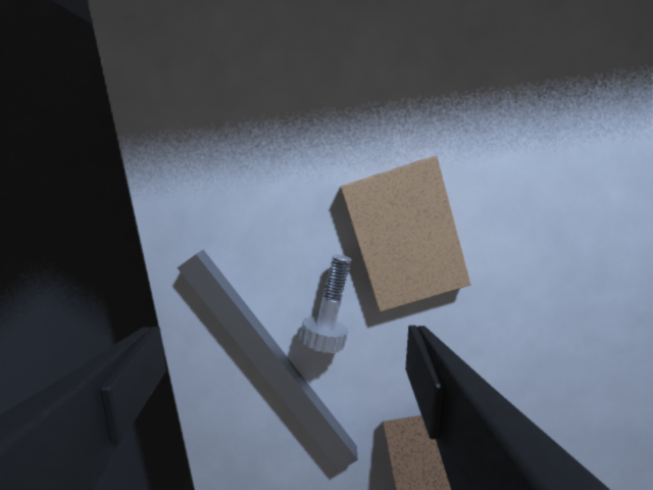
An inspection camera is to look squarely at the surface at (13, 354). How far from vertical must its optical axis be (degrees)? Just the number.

90

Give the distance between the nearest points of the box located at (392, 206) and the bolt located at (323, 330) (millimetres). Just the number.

11

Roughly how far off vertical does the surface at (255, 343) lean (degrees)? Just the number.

90

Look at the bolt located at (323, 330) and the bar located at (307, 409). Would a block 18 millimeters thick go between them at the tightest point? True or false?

true

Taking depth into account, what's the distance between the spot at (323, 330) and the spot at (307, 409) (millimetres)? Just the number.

99

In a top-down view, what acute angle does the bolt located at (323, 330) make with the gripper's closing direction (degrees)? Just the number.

77

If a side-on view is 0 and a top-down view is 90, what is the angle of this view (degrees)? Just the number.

79

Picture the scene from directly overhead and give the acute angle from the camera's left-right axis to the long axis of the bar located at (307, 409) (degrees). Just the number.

55

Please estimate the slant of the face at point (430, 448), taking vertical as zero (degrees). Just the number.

55

